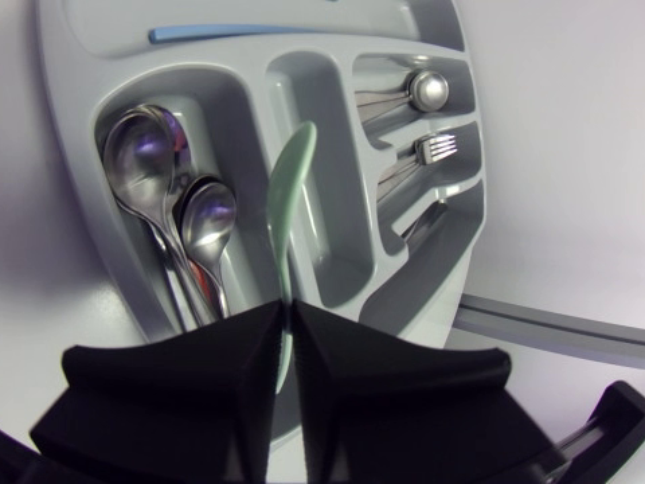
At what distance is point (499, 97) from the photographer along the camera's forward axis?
487 millimetres

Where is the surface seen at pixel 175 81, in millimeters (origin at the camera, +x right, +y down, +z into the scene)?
(-51, -57, 89)

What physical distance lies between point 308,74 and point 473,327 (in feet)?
1.776

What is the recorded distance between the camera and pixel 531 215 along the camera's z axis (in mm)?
571

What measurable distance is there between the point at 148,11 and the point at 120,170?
8.0cm

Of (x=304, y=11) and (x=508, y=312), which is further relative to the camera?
(x=508, y=312)

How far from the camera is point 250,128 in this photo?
106 millimetres

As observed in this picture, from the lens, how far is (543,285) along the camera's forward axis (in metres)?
0.622

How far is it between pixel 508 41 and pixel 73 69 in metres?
0.641

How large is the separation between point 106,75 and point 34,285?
0.085 meters

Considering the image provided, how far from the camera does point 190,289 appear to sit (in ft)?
0.412

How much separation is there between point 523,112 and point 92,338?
68.9 cm

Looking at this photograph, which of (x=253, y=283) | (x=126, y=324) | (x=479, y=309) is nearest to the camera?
(x=126, y=324)

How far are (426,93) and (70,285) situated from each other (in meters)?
0.316

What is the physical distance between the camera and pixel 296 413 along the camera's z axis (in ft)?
0.543

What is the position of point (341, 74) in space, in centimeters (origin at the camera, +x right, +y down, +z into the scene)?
(1.1, -7.7, 12.7)

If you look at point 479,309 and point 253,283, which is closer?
point 253,283

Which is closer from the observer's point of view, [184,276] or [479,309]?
[184,276]

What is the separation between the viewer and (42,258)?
0.081 m

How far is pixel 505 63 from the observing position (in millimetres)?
435

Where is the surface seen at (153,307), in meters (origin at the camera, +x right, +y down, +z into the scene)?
(-0.058, 0.023, 0.093)

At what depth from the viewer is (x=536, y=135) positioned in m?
0.475

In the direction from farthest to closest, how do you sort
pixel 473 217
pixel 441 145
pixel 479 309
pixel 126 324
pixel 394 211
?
pixel 479 309
pixel 473 217
pixel 441 145
pixel 394 211
pixel 126 324
